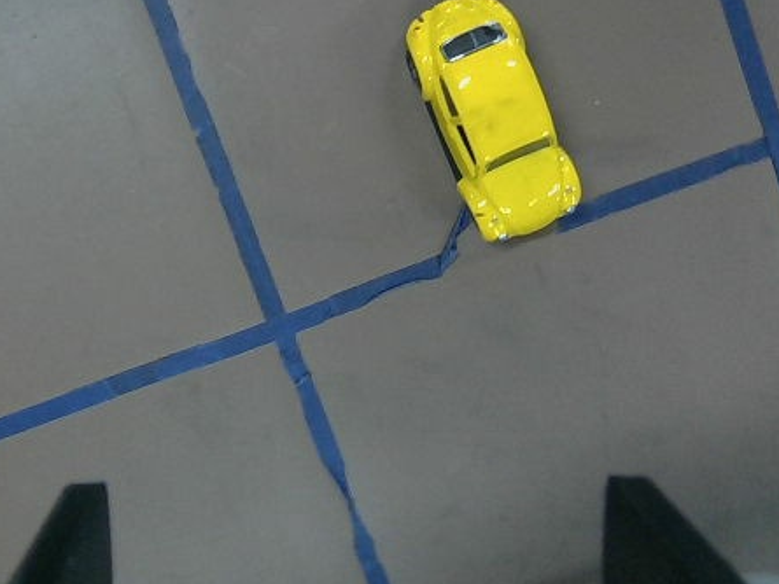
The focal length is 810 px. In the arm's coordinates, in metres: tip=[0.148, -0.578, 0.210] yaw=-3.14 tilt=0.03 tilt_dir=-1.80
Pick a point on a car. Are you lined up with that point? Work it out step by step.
Car: pixel (470, 67)
Going straight down, the gripper lands at: (317, 302)
Offset right in the picture ≈ 0.061 m
Offset up in the picture ≈ 0.103 m
Picture right, in the arm's axes = (cos(yaw), sin(yaw)) = (cos(-3.14), sin(-3.14)) = (-1.000, -0.002)
Picture up, in the arm's axes = (-sin(yaw), cos(yaw)) = (0.002, -1.000)
Move = offset right × picture right + offset up × picture up = 0.061 × (-1.000, -0.002) + 0.103 × (0.002, -1.000) = (-0.061, -0.103) m
Target = tip + move = (0.148, -0.578) + (-0.061, -0.103) = (0.087, -0.681) m
Length of the move = √((-0.061)² + (-0.103)²) = 0.120 m
Lined up (within 0.02 m)? 0.120 ≥ 0.02, so no
